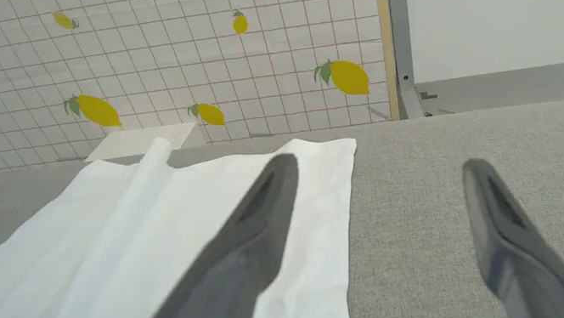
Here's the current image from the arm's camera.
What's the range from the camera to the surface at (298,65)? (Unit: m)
~0.920 m
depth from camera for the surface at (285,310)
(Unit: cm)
~25.7 cm
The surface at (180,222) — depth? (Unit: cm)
~36.5 cm
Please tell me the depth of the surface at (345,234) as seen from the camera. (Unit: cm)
~29.9 cm
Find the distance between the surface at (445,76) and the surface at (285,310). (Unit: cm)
~95.0 cm
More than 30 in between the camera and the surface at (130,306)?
No
